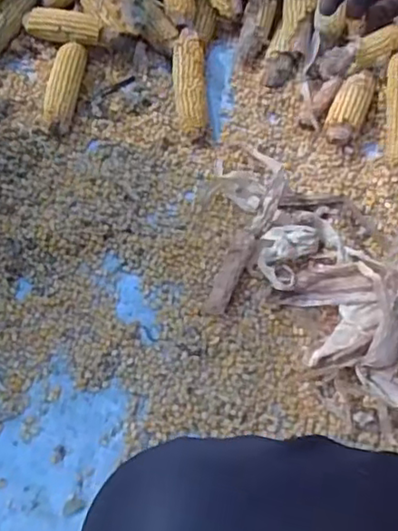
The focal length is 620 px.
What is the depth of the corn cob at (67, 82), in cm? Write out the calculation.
Endpoints: (74, 42), (52, 132)
Physical size ≈ 14.5 cm
Size in pixels = √((74 − 52)² + (132 − 42)²) = 93 px
Distance = focal length × physical size ÷ size in pixels = 620 × 14.5 ÷ 93 = 96.7 cm
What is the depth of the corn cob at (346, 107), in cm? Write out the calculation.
Endpoints: (364, 70), (336, 143)
Physical size ≈ 12.3 cm
Size in pixels = √((364 − 336)² + (143 − 70)²) = 78 px
Distance = focal length × physical size ÷ size in pixels = 620 × 12.3 ÷ 78 = 97.8 cm
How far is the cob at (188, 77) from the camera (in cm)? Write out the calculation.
Endpoints: (186, 27), (193, 140)
Physical size ≈ 17.9 cm
Size in pixels = √((193 − 186)² + (140 − 27)²) = 113 px
Distance = focal length × physical size ÷ size in pixels = 620 × 17.9 ÷ 113 = 98.2 cm
